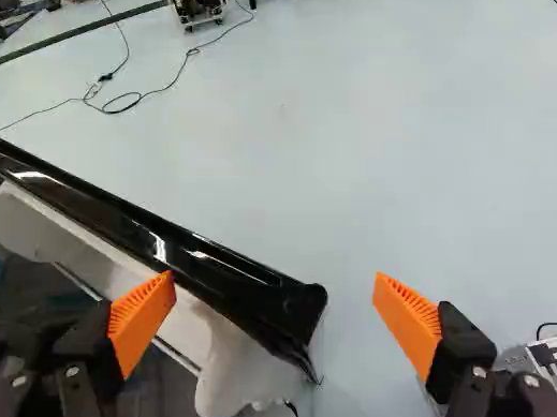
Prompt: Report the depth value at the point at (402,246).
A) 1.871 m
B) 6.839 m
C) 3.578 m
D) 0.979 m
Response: D)

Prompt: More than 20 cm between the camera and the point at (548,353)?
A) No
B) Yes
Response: B)

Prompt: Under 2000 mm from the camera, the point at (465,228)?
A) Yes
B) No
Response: A)

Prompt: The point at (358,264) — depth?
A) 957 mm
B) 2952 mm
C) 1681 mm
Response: A)

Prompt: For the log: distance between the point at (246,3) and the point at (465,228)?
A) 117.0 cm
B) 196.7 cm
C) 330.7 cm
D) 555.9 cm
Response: C)

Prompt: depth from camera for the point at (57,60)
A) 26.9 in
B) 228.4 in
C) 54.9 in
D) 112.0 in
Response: D)

